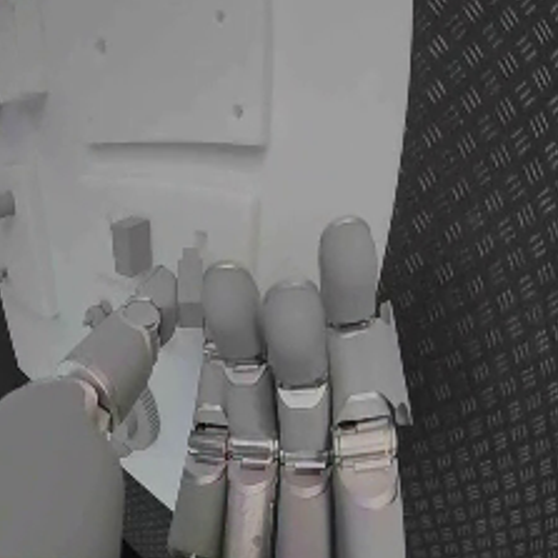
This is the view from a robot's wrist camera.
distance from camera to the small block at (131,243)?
The camera is separated from the small block at (131,243) by 15.3 centimetres.
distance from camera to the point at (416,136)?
The camera is separated from the point at (416,136) by 12.2 centimetres.
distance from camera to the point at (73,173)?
The camera is separated from the point at (73,173) by 18.8 centimetres.
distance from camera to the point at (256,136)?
The camera is separated from the point at (256,136) by 13.1 centimetres.
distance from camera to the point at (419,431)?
The camera is separated from the point at (419,431) by 14.4 centimetres.
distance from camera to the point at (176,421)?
The camera is separated from the point at (176,421) by 20.9 centimetres.
